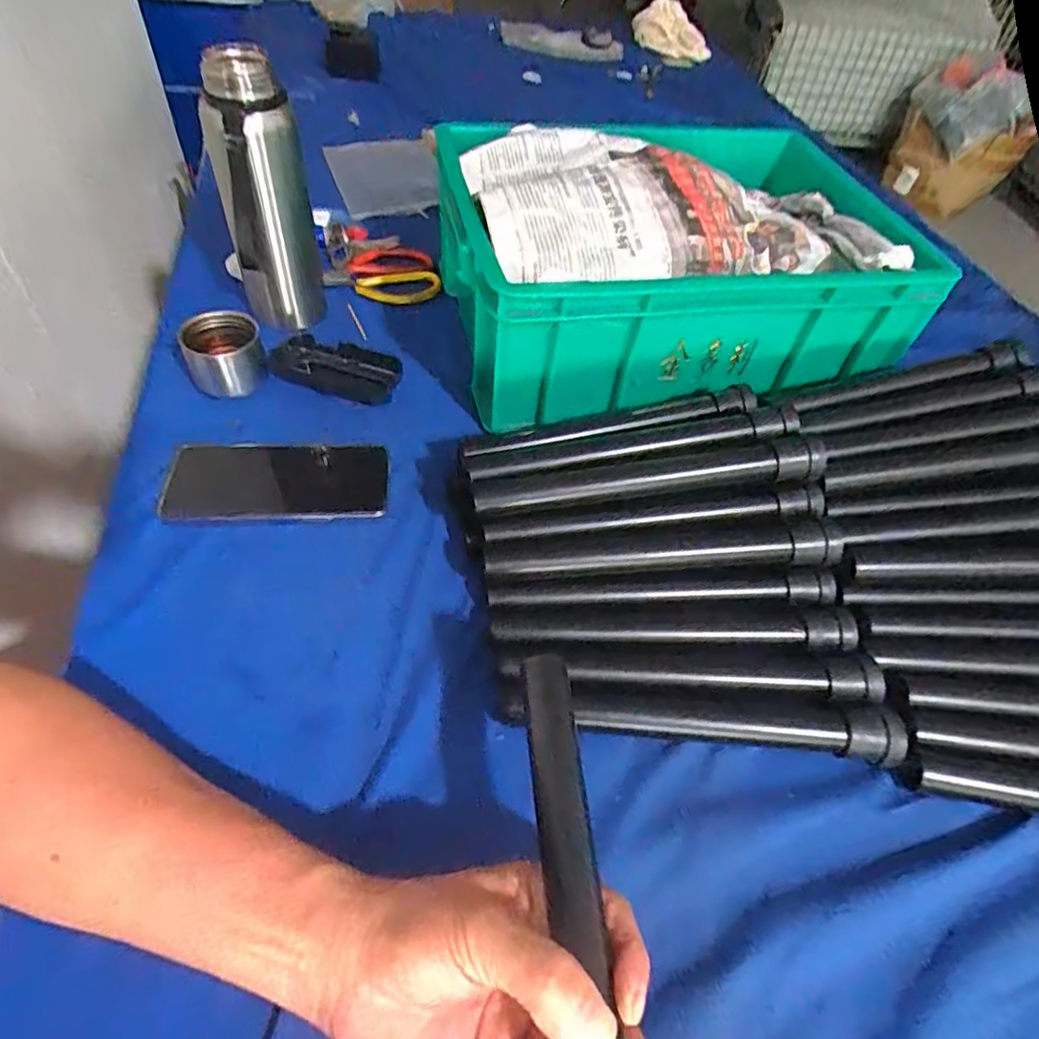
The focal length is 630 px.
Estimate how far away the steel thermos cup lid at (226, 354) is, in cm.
54.1
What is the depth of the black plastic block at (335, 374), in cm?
57.0
